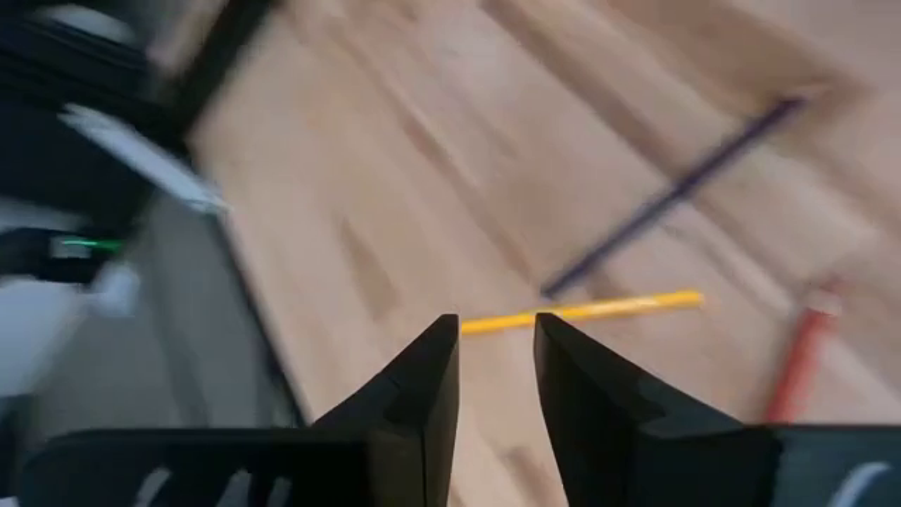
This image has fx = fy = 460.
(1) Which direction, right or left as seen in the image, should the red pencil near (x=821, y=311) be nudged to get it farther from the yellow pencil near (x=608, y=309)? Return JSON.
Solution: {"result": "right"}
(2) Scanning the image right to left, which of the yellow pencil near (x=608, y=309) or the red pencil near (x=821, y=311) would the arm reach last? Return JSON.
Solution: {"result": "the yellow pencil"}
